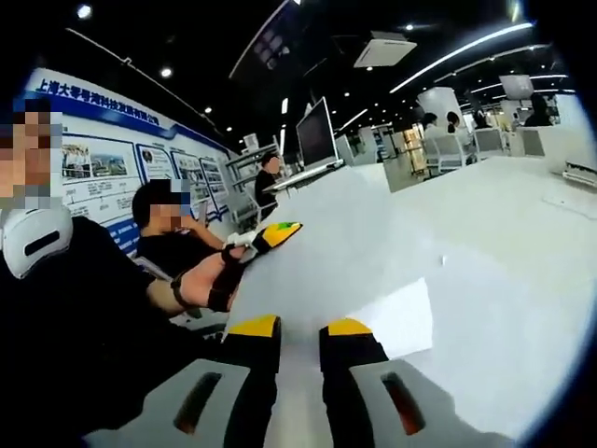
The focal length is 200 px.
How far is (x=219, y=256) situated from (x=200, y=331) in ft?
0.758

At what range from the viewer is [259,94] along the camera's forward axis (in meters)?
0.779

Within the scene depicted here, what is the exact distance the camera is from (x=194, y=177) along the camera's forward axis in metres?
2.662

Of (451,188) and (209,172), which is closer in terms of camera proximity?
(451,188)

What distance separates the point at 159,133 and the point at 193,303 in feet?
8.711

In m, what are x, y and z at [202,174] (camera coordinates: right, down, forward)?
(-1.665, -0.911, 3.037)

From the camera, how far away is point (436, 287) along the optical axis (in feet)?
0.526

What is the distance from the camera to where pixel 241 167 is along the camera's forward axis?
536.2 centimetres

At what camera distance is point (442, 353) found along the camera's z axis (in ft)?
0.307

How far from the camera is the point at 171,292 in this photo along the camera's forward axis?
278 millimetres

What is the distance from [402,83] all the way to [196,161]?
5.048 m

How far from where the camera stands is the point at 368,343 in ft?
0.242

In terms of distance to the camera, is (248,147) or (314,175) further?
(248,147)

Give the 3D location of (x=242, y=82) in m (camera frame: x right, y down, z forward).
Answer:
(-0.284, -0.732, 0.773)

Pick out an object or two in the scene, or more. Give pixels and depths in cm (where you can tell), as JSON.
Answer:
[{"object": "monitor", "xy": [314, 133], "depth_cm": 72.5}, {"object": "papers", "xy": [326, 252], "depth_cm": 17.6}, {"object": "table", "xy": [523, 280]}]

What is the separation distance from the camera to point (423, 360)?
0.097m

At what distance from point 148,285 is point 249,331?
1.331 feet
